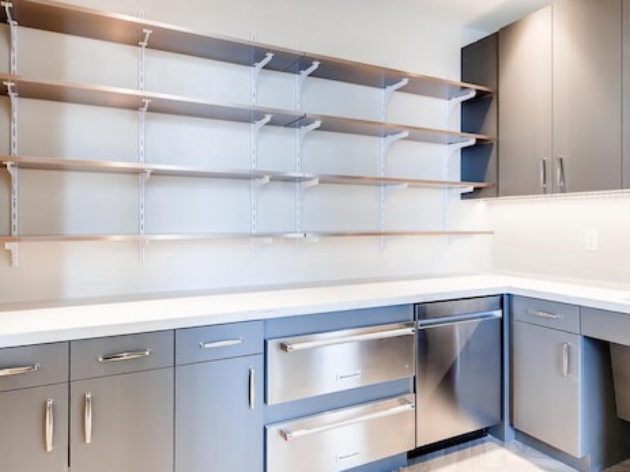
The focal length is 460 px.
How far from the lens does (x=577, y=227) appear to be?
264cm

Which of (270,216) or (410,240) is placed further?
(410,240)

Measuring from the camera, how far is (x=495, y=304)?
7.96 feet

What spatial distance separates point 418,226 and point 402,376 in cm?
110

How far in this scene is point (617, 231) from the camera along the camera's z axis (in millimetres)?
2434

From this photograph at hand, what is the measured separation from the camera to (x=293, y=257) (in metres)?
2.56

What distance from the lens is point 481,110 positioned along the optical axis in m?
2.94

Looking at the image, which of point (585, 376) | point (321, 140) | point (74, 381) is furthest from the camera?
point (321, 140)

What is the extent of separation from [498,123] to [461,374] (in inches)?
61.3

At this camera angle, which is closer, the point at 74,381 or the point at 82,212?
the point at 74,381

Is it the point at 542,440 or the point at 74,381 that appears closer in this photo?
the point at 74,381

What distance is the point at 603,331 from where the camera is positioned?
200 centimetres

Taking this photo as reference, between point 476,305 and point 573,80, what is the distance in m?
1.30

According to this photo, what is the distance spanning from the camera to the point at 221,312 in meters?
1.77

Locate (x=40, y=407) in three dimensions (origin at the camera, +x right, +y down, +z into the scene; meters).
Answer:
(-0.87, 0.55, 1.53)

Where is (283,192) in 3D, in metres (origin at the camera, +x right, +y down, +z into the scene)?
(-0.17, -0.24, 2.51)

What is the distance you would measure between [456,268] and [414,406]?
1.18m

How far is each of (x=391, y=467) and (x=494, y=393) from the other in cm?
68

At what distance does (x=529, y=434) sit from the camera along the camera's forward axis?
2358 millimetres

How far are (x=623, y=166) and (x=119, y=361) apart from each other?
2.35 m

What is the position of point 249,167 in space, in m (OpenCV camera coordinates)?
(-0.34, -0.36, 2.42)

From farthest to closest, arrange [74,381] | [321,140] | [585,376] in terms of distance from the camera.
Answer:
[321,140] → [585,376] → [74,381]

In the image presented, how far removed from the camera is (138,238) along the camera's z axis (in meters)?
1.94
